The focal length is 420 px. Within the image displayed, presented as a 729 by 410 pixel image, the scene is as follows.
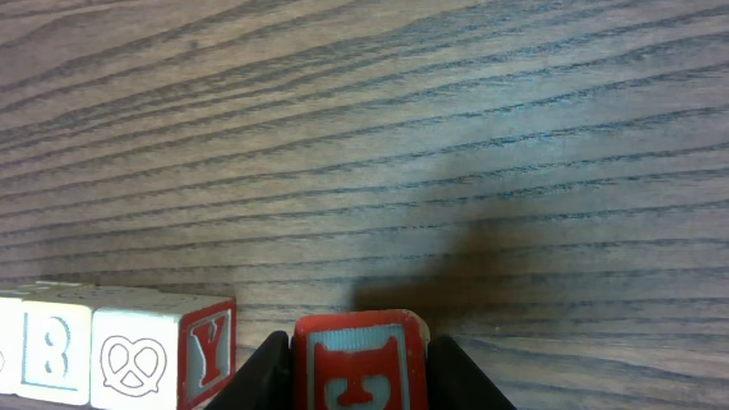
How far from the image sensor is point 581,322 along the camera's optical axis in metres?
0.118

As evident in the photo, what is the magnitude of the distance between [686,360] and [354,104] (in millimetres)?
123

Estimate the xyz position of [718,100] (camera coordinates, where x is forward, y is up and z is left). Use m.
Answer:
(0.111, 0.029, -0.098)

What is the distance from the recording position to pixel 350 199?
0.450 feet

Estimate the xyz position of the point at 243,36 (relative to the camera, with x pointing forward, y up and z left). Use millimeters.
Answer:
(150, 61, 44)

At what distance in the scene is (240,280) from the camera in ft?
0.481

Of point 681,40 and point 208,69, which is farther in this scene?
point 208,69

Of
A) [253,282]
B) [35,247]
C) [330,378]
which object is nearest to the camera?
[330,378]

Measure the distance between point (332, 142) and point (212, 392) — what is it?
0.090m

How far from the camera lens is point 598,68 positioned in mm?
119

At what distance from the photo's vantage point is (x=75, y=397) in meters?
0.126

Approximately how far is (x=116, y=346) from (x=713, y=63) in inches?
7.42

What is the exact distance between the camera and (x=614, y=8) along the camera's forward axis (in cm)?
11.8

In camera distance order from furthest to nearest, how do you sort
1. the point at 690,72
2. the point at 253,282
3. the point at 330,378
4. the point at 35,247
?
the point at 35,247, the point at 253,282, the point at 690,72, the point at 330,378

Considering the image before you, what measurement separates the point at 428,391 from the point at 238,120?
0.111m

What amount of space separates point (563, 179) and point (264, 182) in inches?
3.81

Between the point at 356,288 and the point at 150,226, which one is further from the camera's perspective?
the point at 150,226

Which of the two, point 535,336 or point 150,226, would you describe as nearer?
point 535,336

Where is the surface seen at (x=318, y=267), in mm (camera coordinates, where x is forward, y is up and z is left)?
(139, -21, 15)

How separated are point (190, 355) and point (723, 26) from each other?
7.02 inches

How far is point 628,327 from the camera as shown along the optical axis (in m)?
0.115

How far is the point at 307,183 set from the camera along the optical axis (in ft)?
0.464

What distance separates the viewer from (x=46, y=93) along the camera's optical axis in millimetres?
172
